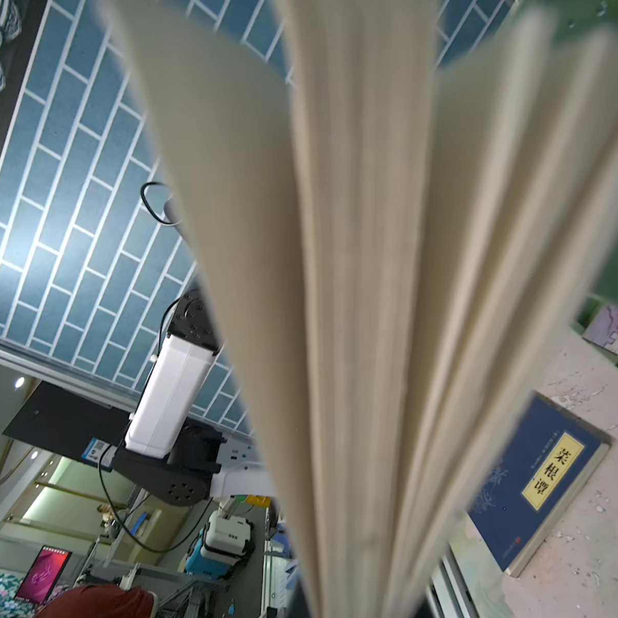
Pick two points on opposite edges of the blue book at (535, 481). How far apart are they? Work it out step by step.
Actual size ≈ 19.5 cm
Edges: (492, 554), (575, 416)
Size in pixels = sqrt((575 - 492)^2 + (554 - 416)^2) = 161 px
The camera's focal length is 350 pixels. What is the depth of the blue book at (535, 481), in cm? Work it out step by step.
Depth = focal length * actual size / size in pixels = 350 * 19.5 / 161 = 42.4 cm
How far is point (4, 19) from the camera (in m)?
0.507
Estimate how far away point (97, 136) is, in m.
0.577
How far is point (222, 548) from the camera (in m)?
0.082
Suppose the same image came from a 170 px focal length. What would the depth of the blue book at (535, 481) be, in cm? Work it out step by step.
Depth = focal length * actual size / size in pixels = 170 * 19.5 / 161 = 20.6 cm
